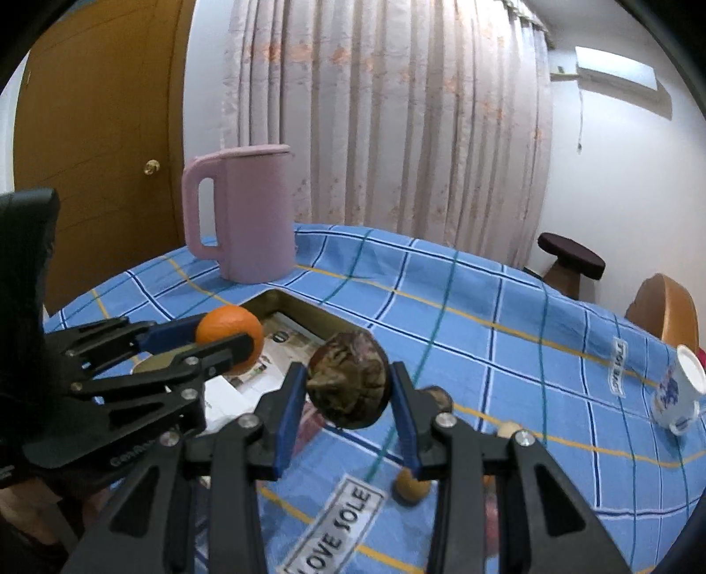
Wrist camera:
Give the depth of point (x=501, y=297) relative to the camera. Answer in centimetres. Just the number. -> 34.1
Of point (x=491, y=388) and point (x=210, y=196), which has the smaller depth? -> point (x=491, y=388)
Which of the two, point (x=304, y=260) or point (x=429, y=414), is further from the camera? -> point (x=304, y=260)
Between point (x=238, y=410) and point (x=128, y=223), which is nearer the lens? -> point (x=238, y=410)
